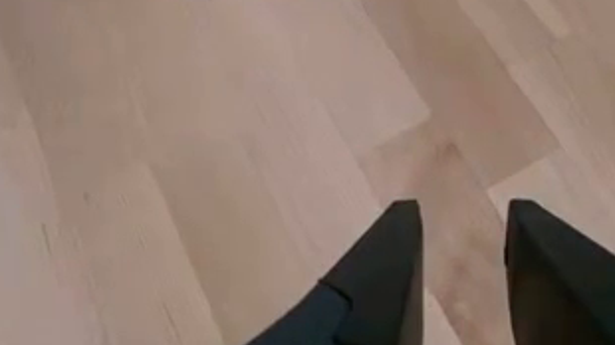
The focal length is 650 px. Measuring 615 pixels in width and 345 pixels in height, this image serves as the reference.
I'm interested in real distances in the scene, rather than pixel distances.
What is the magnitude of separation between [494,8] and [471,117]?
7.1cm

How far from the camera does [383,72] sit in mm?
341

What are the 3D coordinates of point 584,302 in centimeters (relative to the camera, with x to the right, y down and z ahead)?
(3.1, 1.4, 6.9)

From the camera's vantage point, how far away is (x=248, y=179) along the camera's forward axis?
0.330 metres

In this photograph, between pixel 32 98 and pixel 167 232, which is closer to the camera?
pixel 167 232

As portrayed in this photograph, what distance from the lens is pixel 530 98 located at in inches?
12.67

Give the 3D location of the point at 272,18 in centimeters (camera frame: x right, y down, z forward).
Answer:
(-1.8, -8.7, 36.5)

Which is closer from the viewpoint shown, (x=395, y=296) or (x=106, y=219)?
(x=395, y=296)

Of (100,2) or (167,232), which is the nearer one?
(167,232)

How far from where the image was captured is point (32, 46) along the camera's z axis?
1.257ft

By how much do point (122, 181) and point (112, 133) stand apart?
29 mm

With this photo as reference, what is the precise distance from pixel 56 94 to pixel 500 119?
0.786ft

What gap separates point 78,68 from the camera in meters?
0.372

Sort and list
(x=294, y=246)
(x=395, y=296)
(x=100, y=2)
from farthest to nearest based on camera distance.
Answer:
(x=100, y=2)
(x=294, y=246)
(x=395, y=296)

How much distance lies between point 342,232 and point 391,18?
126 mm

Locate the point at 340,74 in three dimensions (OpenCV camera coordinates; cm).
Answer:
(1.9, -5.3, 34.5)

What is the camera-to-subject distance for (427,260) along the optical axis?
30.0 cm

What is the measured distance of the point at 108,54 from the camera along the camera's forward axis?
373 millimetres

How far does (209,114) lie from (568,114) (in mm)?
188

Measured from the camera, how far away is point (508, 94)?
0.325m

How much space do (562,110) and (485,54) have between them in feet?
0.168

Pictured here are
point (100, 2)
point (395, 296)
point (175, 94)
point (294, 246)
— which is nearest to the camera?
point (395, 296)

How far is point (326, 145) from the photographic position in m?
0.330
